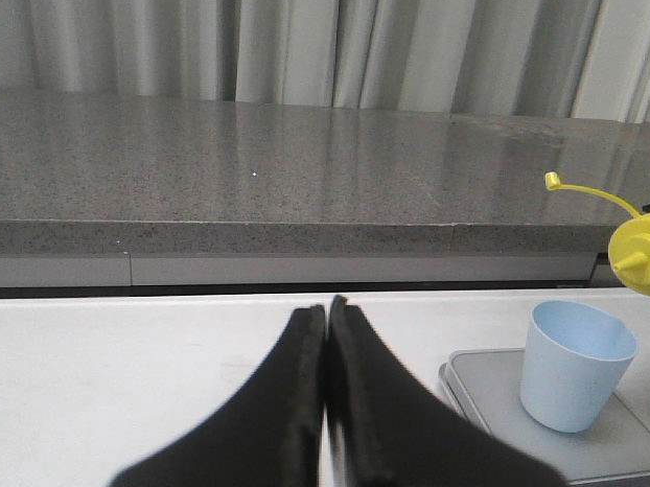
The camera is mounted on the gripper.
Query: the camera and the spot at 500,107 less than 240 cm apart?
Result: Yes
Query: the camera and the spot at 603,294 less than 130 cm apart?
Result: Yes
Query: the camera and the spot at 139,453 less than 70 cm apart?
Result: Yes
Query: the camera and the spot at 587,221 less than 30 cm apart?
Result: No
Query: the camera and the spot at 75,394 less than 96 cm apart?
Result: Yes
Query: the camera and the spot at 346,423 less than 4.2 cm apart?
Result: No
